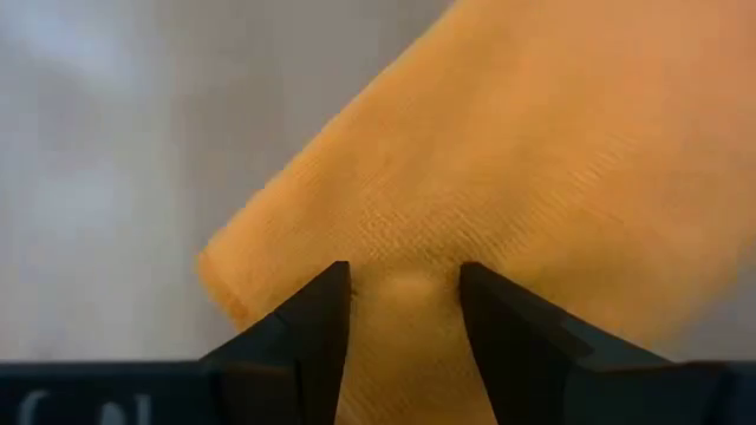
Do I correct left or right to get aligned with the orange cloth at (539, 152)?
right
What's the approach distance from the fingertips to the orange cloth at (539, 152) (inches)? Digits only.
0.7
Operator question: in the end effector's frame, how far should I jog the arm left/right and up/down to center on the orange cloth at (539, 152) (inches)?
1.5 to the right and 1.3 up
